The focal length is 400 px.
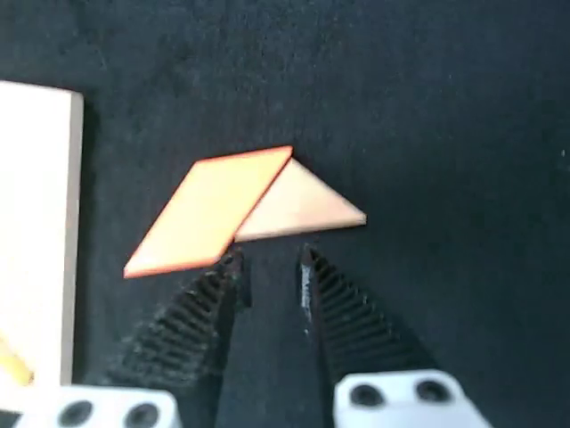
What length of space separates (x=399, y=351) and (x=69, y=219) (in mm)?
128

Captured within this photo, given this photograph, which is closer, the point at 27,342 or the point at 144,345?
the point at 144,345

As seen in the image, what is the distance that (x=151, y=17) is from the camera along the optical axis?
144 mm

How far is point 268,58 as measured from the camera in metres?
0.146

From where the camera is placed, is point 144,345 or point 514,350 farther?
point 514,350

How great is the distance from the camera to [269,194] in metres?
0.152

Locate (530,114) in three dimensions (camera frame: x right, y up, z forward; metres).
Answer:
(0.092, 0.034, 0.150)

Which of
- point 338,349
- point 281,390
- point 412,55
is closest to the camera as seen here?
point 338,349

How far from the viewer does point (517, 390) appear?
0.169 metres

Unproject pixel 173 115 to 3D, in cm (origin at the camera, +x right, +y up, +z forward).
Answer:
(-3.9, 3.4, 14.9)

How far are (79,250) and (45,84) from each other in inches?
2.45

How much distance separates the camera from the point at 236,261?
0.396 ft

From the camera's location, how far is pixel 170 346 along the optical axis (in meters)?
0.090

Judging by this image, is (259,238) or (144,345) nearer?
(144,345)

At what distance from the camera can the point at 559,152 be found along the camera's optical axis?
0.499ft

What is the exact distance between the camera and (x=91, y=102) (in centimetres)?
14.8

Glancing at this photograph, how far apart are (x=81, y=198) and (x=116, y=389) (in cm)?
9.5

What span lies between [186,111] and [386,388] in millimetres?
114

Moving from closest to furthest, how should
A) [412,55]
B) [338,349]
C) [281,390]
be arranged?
1. [338,349]
2. [412,55]
3. [281,390]

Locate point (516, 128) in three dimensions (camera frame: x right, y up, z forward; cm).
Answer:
(8.8, 2.9, 15.1)

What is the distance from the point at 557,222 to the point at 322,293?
10.8cm

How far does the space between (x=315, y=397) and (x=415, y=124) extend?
0.116m

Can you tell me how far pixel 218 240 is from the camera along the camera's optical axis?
0.155 m
